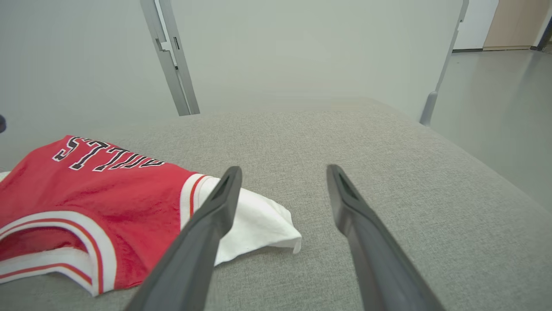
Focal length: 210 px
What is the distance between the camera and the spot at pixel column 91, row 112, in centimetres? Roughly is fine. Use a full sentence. By my estimate, the spot at pixel column 91, row 112 is 72 cm from the camera.
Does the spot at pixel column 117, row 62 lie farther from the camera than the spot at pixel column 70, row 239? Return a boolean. true
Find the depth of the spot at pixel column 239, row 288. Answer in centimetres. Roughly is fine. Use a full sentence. Along the camera's viewing axis, the spot at pixel column 239, row 288 is 18 cm out.
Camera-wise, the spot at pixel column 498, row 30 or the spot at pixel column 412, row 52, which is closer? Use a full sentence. Looking at the spot at pixel column 498, row 30 and the spot at pixel column 412, row 52, what sits nearer the lens is the spot at pixel column 412, row 52.
